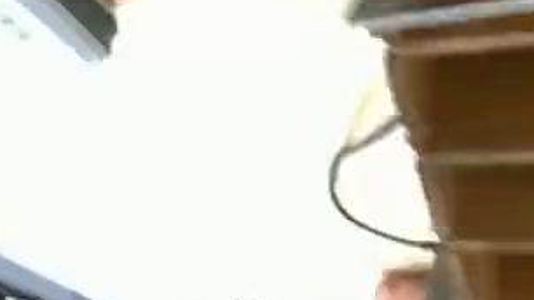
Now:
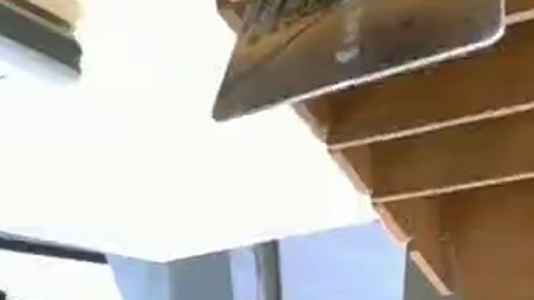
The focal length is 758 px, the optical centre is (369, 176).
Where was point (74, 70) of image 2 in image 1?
[103, 49]
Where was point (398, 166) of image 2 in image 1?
[487, 206]
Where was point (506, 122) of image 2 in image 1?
out of view
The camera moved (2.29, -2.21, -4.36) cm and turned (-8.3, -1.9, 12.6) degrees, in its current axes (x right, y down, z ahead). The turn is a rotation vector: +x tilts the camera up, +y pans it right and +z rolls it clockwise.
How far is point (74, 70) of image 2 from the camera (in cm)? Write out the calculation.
In image 1: (103, 49)
Lens distortion: small
With the camera's turn undone = (103, 49) rotated by (8.3, 1.9, -12.6) degrees = (90, -4)
Shift in y = -4 - 70 = -74 px
Pixels from centre = -4 - 176 = -180 px
Depth = (focal length * move down - pixels from centre * move ahead) / shift = (758 * (-2.21) - (-180) * (-4.36)) / (-74) = (-1675.18 - 784.8) / (-74) = -2459.98 / (-74) = 33.2 cm
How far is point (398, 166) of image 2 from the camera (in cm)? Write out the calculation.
In image 1: (487, 206)
Lens distortion: small
With the camera's turn undone = (487, 206) rotated by (8.3, 1.9, -12.6) degrees = (505, 67)
Shift in x = 505 - 398 = 107 px
Pixels from centre = 505 - 369 = 136 px
Depth = (focal length * move right - pixels from centre * move ahead) / shift = (758 * 2.29 - 136 * (-4.36)) / 107 = (1735.82 - (-592.96)) / 107 = 2328.78 / 107 = 21.8 cm
